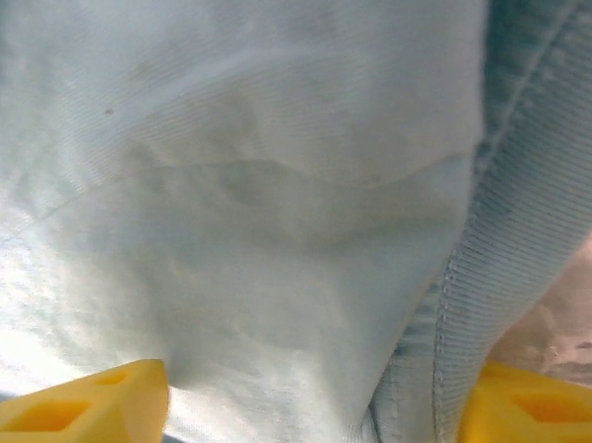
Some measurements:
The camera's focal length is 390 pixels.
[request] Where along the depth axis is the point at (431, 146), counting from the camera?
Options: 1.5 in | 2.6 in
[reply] 2.6 in
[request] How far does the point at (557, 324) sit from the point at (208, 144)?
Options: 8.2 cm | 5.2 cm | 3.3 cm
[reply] 8.2 cm
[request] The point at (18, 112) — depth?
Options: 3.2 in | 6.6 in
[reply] 3.2 in
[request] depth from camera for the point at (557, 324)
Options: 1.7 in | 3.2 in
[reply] 3.2 in
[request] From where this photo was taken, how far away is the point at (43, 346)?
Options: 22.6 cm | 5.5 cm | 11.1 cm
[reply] 11.1 cm
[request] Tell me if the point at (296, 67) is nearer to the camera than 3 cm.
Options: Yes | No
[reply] No
